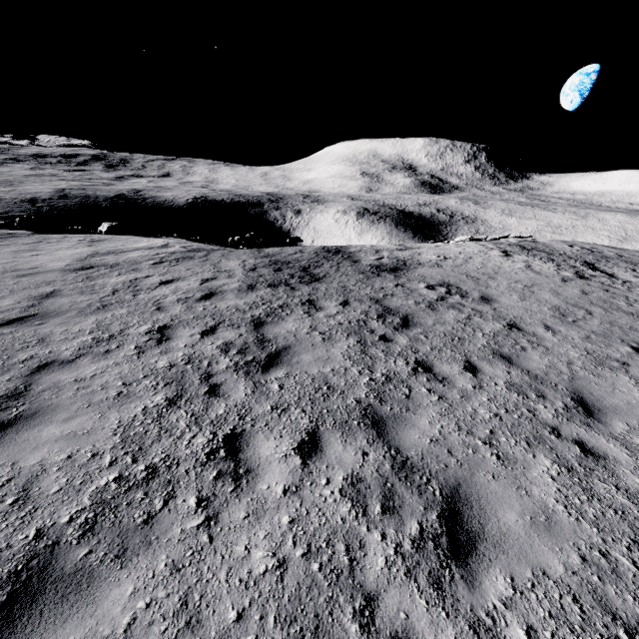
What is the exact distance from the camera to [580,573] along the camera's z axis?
3.10 meters

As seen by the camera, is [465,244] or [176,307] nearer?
[176,307]

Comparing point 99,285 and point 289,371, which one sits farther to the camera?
point 99,285

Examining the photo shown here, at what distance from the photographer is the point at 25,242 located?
14164mm

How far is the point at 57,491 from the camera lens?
3477 mm

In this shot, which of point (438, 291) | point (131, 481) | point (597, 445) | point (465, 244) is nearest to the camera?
point (131, 481)

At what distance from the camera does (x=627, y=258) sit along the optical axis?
21.5 meters

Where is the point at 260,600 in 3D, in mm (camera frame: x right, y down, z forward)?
(-508, 2404, 2732)

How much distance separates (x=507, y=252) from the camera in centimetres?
2053

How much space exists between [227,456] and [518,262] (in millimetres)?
18915

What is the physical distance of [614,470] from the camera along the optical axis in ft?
14.4

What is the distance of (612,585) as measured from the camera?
3023 millimetres

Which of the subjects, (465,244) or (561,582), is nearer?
(561,582)

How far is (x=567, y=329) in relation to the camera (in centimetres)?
905

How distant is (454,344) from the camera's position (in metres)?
7.66

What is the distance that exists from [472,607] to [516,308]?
9.70m

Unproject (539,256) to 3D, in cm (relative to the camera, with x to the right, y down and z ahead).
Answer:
(1374, -396, 1994)

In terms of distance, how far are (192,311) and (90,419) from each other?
13.8ft

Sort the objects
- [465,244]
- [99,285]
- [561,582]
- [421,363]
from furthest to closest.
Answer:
[465,244] → [99,285] → [421,363] → [561,582]

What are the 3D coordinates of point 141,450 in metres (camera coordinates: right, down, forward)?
(-2.30, 1.70, 4.13)

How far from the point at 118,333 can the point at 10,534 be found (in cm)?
458

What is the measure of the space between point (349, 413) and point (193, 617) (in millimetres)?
3051

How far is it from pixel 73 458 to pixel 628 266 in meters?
26.4
